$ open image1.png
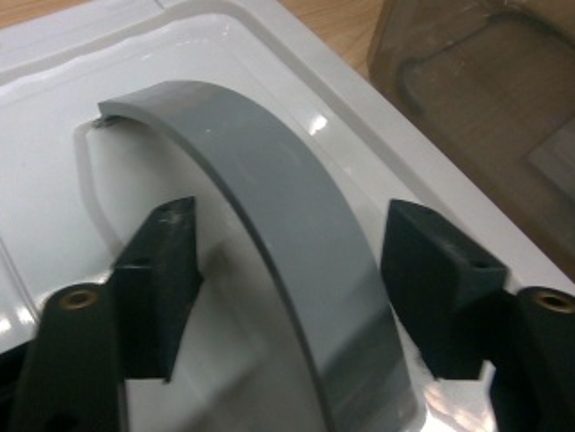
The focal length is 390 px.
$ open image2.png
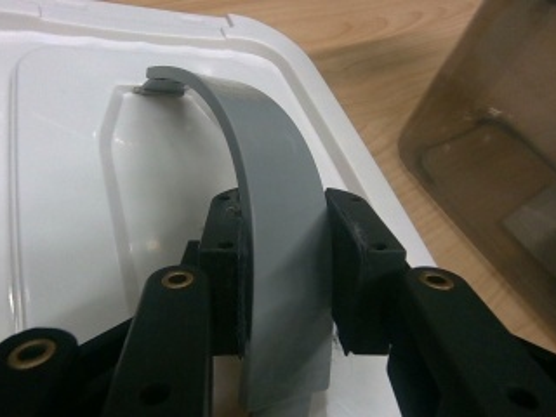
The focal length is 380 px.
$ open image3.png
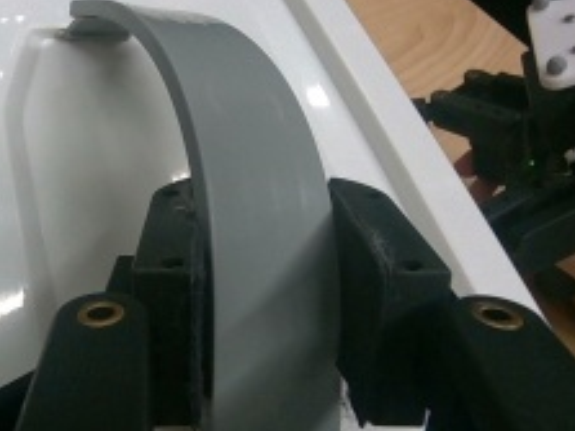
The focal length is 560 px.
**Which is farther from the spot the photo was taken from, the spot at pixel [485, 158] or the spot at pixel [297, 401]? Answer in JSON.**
{"estimate": "spot at pixel [485, 158]"}

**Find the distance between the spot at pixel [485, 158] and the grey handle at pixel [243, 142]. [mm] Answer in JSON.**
{"estimate_mm": 237}

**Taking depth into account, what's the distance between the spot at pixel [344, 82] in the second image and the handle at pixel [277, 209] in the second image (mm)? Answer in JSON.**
{"estimate_mm": 205}

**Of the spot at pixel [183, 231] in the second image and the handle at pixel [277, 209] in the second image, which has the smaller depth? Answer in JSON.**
{"estimate": "handle at pixel [277, 209] in the second image"}

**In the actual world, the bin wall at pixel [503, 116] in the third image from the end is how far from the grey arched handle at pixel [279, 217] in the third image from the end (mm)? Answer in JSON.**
{"estimate_mm": 143}

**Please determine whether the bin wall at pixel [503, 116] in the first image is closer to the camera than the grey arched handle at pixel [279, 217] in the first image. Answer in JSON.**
{"estimate": false}

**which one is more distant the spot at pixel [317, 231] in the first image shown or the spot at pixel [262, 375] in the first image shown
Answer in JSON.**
{"estimate": "spot at pixel [262, 375] in the first image shown"}

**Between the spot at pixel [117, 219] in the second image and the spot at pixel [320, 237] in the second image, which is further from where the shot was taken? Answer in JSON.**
{"estimate": "spot at pixel [117, 219] in the second image"}

